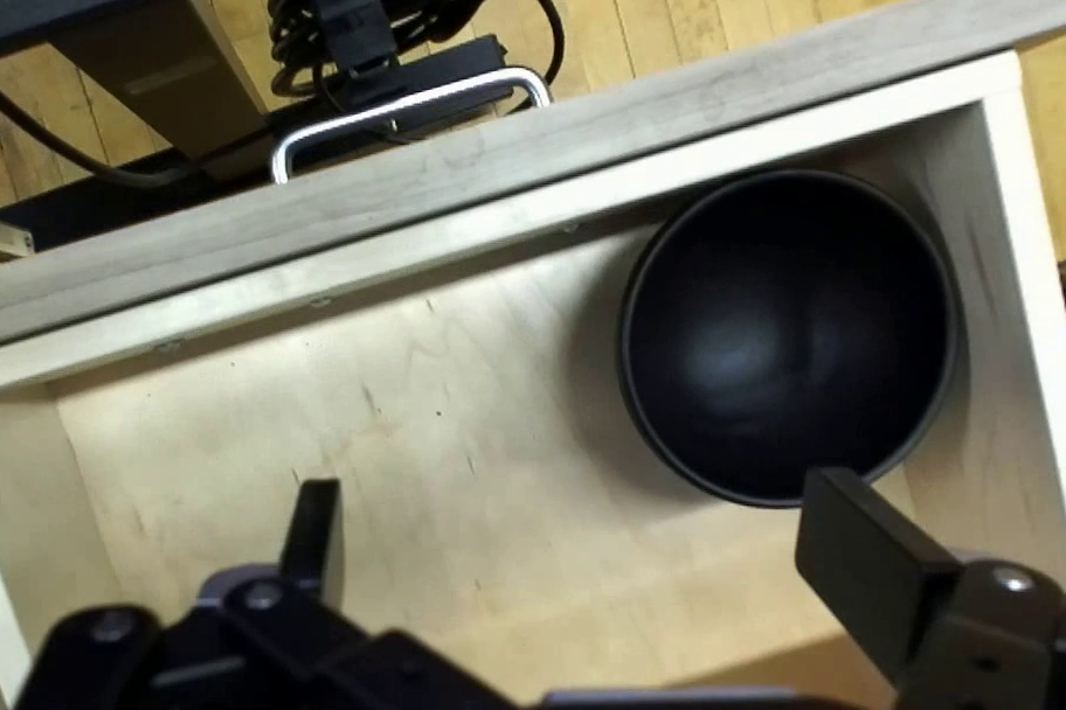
Planning a pinch grasp: is the black bowl located at 790,333 narrower than the 6 centimetres finger gap?
A: No B: Yes
Answer: A
